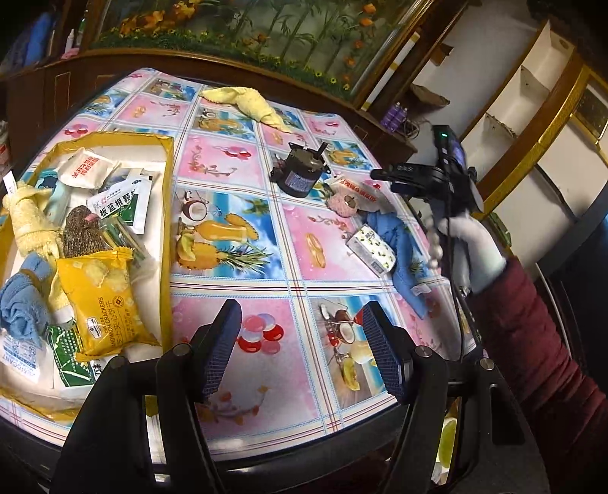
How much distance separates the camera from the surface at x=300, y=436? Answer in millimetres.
151 millimetres
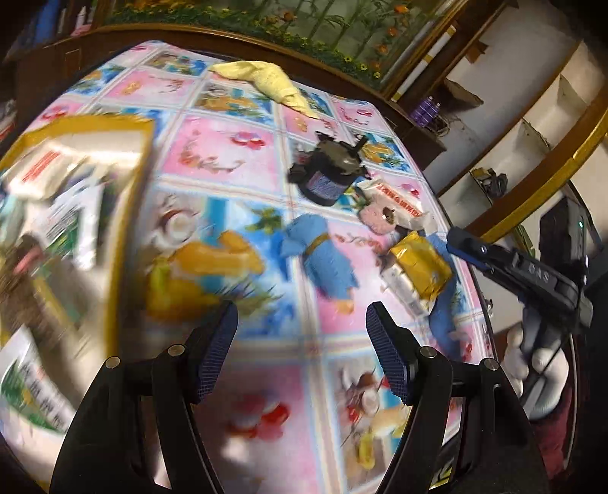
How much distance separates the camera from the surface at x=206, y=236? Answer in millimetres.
180 millimetres
